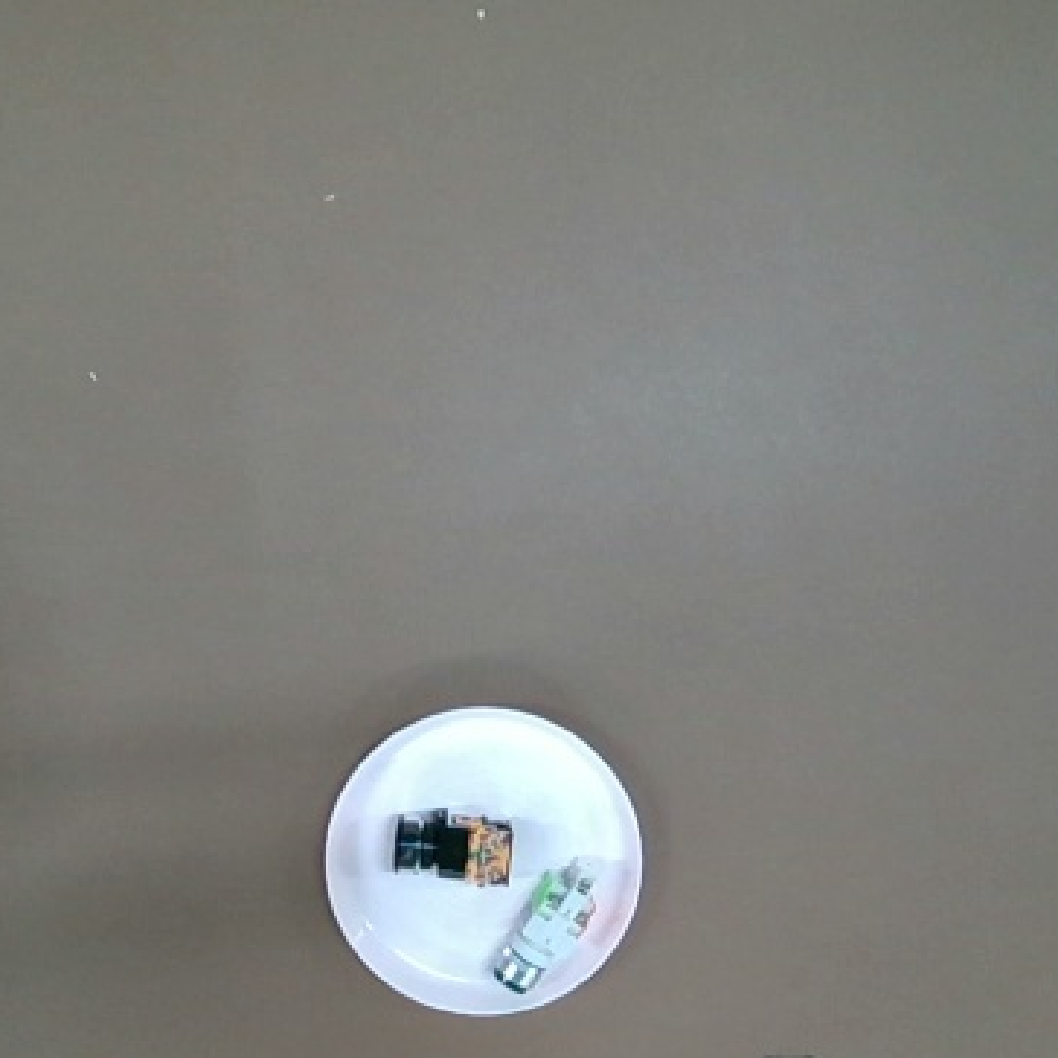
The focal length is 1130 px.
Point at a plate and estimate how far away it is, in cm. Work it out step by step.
Position in the image: (428, 931)
Edges: (326, 861), (640, 861)
Apparent size = 640 - 326 = 314 px
Physical size ≈ 18.4 cm
Distance from the camera = focal length × physical size / apparent size = 1130 × 18.4 / 314 = 66.2 cm
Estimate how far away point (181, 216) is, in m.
0.624
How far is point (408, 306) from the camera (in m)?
0.631
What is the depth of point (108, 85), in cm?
61.4
